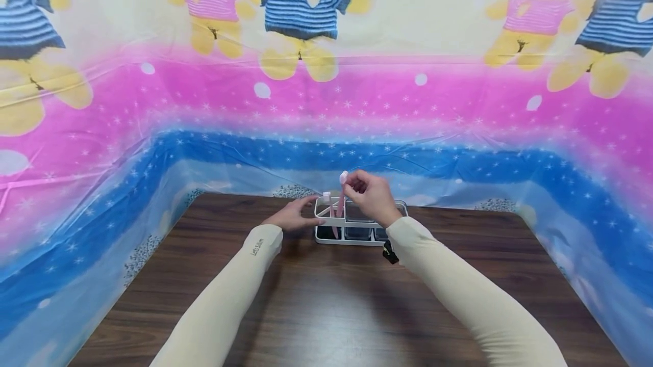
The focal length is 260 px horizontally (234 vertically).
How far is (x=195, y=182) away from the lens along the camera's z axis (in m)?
0.79

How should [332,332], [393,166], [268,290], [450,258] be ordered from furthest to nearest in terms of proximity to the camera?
[393,166]
[268,290]
[332,332]
[450,258]

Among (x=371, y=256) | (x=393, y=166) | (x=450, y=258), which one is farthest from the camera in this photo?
(x=393, y=166)

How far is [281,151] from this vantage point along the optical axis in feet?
2.26

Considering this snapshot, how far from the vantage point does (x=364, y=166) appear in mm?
727

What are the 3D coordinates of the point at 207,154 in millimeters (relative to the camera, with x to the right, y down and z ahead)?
(-353, -96, 732)

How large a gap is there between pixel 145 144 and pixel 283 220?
379 millimetres

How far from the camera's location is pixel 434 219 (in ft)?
2.45

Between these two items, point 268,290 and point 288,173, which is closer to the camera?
point 268,290

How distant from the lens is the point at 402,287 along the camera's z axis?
575 mm

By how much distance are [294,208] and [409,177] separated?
359 millimetres

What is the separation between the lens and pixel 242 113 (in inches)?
24.91

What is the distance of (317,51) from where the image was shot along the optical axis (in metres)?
0.54

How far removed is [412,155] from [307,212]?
33.3cm

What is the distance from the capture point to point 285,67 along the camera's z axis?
0.56m

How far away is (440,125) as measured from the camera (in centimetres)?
64.1

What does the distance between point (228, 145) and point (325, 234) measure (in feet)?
1.23

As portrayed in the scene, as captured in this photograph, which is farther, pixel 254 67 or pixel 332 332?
pixel 254 67

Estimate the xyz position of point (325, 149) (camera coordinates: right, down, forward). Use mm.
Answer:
(-15, -107, 686)

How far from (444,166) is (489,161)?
0.371ft

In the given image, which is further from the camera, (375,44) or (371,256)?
(371,256)

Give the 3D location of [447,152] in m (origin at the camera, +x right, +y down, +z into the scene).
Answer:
(0.309, -0.098, 0.682)

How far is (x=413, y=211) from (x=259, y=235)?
0.51 m
